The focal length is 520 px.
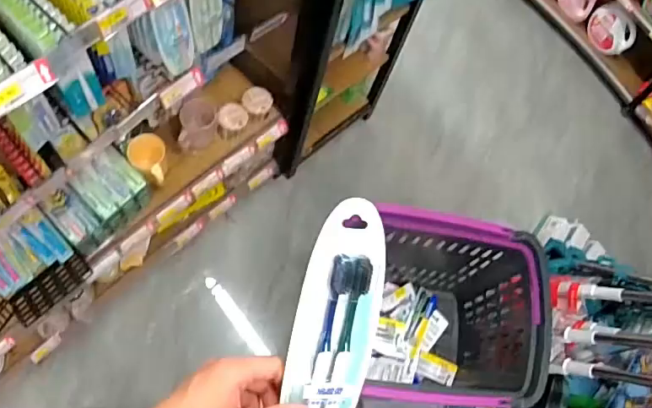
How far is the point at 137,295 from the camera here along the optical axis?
57.38 inches

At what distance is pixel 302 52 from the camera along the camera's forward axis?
116.3 centimetres

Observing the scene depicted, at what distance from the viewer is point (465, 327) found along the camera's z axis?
1578 mm

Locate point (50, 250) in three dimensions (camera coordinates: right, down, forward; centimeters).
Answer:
(-64.3, 9.9, 109.7)

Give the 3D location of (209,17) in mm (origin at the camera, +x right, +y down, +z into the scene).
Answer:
(-189, -341, 886)

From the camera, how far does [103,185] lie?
1.118 meters

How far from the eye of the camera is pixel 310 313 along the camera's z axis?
1.241 ft

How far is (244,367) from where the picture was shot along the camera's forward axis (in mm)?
370

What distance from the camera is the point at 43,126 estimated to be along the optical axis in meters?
0.782

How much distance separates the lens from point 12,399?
4.111 ft

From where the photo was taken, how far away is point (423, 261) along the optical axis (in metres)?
1.471

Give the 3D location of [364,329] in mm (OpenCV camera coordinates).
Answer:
(32, 95, 395)
